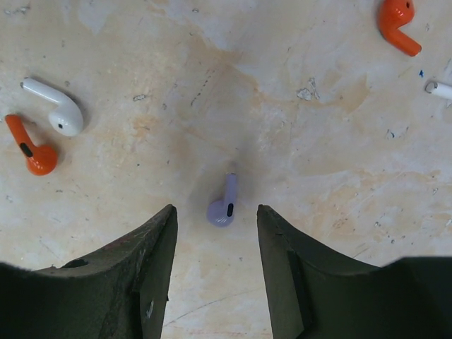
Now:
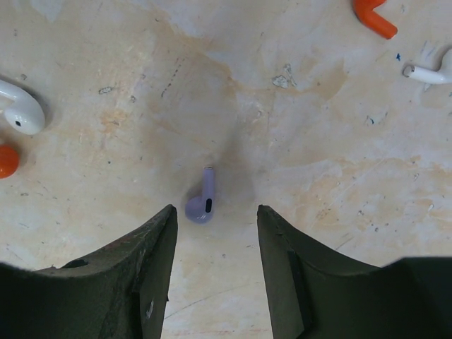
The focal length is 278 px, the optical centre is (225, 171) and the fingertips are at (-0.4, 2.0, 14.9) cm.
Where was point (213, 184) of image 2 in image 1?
[234, 190]
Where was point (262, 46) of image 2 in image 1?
[288, 60]
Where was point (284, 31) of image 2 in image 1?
[310, 46]
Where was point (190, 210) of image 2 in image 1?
[211, 214]
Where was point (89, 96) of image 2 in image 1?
[124, 102]
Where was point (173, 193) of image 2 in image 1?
[196, 196]
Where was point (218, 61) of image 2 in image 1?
[246, 73]
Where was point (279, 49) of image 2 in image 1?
[304, 63]
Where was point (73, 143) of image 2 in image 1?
[107, 145]
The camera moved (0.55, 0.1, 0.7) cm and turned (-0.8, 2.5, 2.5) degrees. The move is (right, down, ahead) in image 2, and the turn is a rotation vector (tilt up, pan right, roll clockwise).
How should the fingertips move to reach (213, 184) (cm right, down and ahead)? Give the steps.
Same point in image 1: (234, 190)
Lens distortion: small
Corrected for the turn = (234, 190) rotated by (0.8, -2.5, -2.5) degrees = (223, 186)
Disparity in x = 223 - 213 = 10 px
Pixels from centre = 223 - 225 = -2 px
Depth = (focal length · move right - pixels from centre · move ahead) / disparity = (278 · 0.55 - (-2) · 0.7) / 10 = (152.9 - (-1.4)) / 10 = 154.3 / 10 = 15.4 cm
Right of the camera = (x - centre x) · depth / focal length = (213 - 225) · 15.4 / 278 = -0.7 cm
Down from the camera = (y - centre y) · depth / focal length = (184 - 171) · 15.4 / 278 = 0.7 cm
Offset = (right, down, depth) - fingertips = (-0.7, 0.7, 15.4) - (-0.4, 2.0, 14.9) = (-0.3, -1.3, 0.5) cm
Between the fingers? maybe
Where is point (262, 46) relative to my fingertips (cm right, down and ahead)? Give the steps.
Same point in image 1: (288, 60)
Lens distortion: small
Corrected for the turn = (288, 60) rotated by (0.8, -2.5, -2.5) degrees = (271, 54)
Disparity in x = 271 - 262 = 9 px, too small to triangulate
Estimated depth ≈ 13.2 cm
Right of the camera = (x - centre x) · depth / focal length = (262 - 225) · 13.2 / 278 = 1.8 cm
Down from the camera = (y - centre y) · depth / focal length = (46 - 171) · 13.2 / 278 = -5.9 cm
Offset = (right, down, depth) - fingertips = (1.8, -5.9, 13.2) - (-0.4, 2.0, 14.9) = (2.2, -7.9, -1.7) cm
Between the fingers? no
